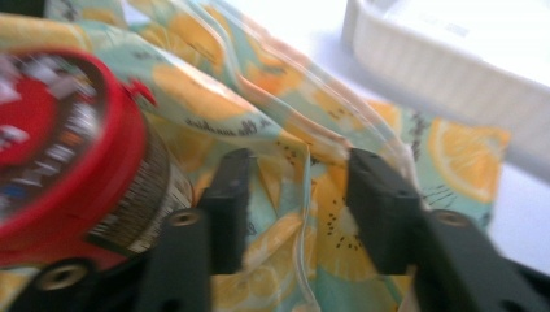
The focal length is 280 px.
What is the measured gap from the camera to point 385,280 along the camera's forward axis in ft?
0.294

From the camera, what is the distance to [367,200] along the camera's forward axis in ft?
0.261

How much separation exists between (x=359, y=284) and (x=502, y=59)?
0.177m

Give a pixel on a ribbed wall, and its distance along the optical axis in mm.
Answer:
(454, 72), 137 mm

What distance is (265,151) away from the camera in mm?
102

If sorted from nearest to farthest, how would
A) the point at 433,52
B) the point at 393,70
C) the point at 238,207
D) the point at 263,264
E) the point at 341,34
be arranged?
1. the point at 238,207
2. the point at 263,264
3. the point at 433,52
4. the point at 393,70
5. the point at 341,34

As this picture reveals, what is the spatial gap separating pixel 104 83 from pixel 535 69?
0.230 meters

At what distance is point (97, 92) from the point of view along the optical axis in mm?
78

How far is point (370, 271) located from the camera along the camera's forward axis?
3.59 inches

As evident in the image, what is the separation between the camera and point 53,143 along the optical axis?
0.227ft

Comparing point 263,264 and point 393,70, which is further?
point 393,70

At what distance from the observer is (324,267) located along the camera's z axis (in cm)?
9.6

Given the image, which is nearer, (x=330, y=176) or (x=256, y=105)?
(x=330, y=176)

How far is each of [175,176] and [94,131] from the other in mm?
30

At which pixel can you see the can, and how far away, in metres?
(59, 150), 0.068 metres

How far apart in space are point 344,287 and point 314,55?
0.147 meters

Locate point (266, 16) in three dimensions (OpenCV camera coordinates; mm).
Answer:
(-6, -106, 213)

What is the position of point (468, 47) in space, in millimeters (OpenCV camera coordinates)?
(128, -71, 183)

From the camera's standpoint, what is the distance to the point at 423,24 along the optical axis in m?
0.196
